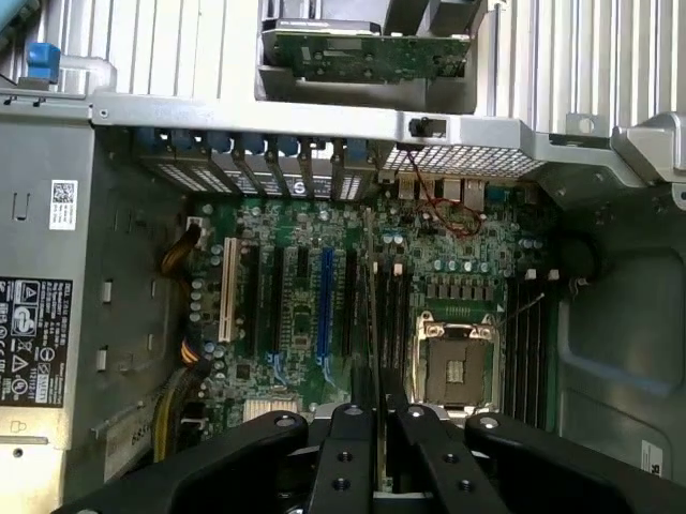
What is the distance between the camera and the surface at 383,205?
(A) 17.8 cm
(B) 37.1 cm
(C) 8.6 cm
(B)

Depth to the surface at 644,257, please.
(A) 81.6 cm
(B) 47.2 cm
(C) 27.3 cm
(C)

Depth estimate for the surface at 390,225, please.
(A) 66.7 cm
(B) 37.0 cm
(B)

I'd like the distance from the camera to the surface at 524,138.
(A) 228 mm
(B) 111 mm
(A)

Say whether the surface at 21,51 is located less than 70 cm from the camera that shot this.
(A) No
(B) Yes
(B)

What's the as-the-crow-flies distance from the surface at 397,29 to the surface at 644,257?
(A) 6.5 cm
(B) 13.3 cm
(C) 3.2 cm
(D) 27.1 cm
(D)

